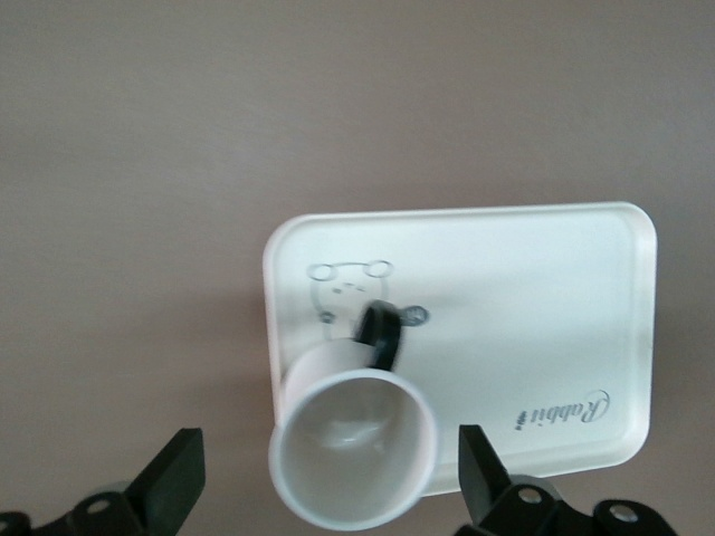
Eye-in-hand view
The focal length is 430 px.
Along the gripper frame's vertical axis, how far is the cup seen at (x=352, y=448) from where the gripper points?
7.8 centimetres down
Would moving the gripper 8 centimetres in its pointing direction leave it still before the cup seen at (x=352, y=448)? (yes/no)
yes
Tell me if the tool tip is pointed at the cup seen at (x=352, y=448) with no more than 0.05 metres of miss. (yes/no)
no
